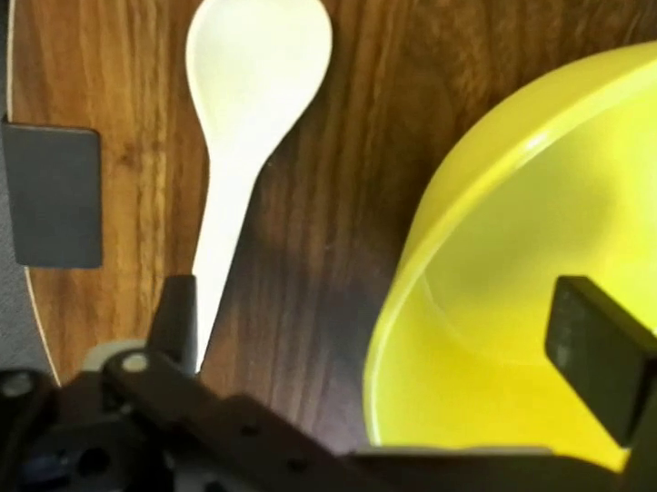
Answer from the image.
Looking at this photo, what's the depth of pixel (520, 404)? Use a full sentence.

By my estimate, pixel (520, 404) is 24.6 centimeters from the camera.

Given pixel (274, 114) and pixel (1, 319), return the one closer to the camera. Use a full sentence.

Comparing pixel (274, 114) and pixel (1, 319), the smaller distance from the camera belongs to pixel (274, 114).

which of pixel (4, 101) and pixel (599, 53) does the camera see from farther away
Use a full sentence.

Depth comparison of pixel (4, 101) and pixel (599, 53): the farther is pixel (4, 101).

From this vantage point, how far off is pixel (95, 482)? Use a full sentence.

In this image, the depth of pixel (95, 482) is roughly 11.2 centimeters.

Estimate the camera's range to pixel (625, 349). Use a full sentence.

From the lens, pixel (625, 349) is about 13.7 centimeters away.

